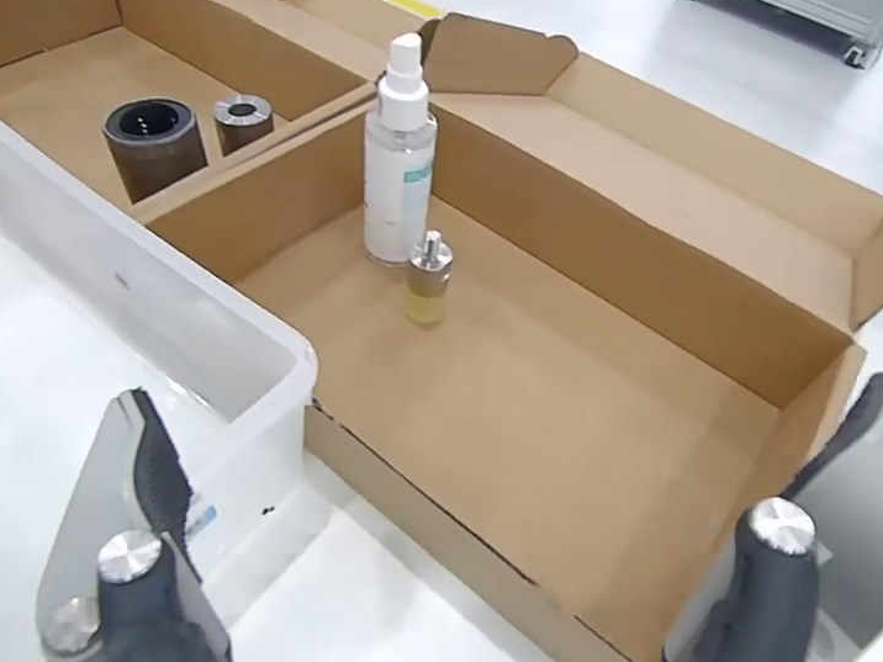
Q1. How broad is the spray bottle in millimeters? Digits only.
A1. 39

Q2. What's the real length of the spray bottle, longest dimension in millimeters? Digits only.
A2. 138

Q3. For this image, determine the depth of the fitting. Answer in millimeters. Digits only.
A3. 338

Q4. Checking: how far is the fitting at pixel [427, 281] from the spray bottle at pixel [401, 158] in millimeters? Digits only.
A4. 69

